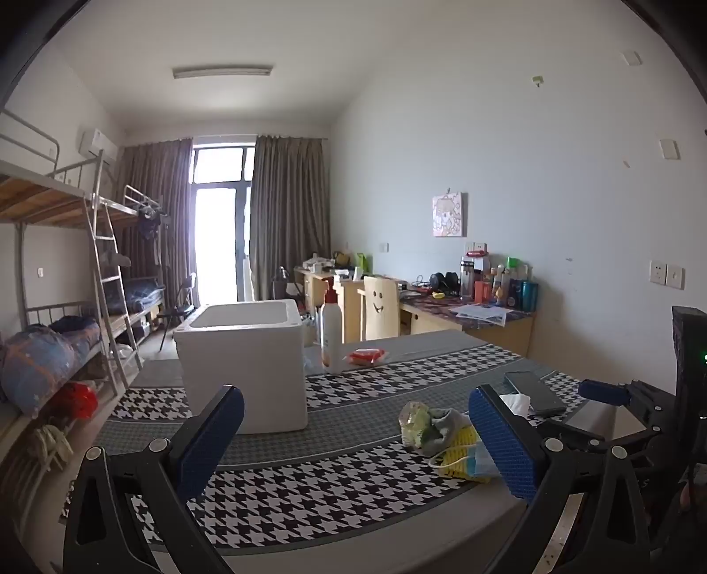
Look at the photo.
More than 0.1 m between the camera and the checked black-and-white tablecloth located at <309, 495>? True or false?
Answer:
true
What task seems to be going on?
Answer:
The grippers seem to be set up to pick up or tidy the items on the table, though nothing is clearly being held yet.
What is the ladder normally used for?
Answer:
Climbing to the top bunk.
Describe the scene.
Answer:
A dorm-like room has metal bunk beds on the left, desks along the right wall, and a curtained glass door at the back. In front is a table with a patterned cloth, holding a white box, a bottle and some small crumpled items. Black gripper arms with blue pads reach in from the bottom of the view.
